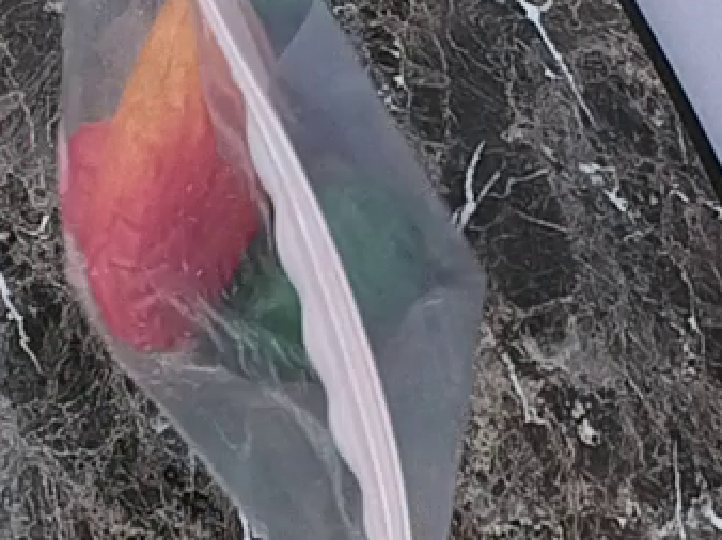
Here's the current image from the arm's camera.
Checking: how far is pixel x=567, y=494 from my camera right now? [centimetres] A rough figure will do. 39
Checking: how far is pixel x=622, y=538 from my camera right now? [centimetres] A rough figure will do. 39
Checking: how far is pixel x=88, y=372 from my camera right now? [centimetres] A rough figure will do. 37
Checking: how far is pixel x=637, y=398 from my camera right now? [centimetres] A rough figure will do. 42
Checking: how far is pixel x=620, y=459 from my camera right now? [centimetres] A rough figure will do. 40
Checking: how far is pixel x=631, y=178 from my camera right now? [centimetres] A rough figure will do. 47
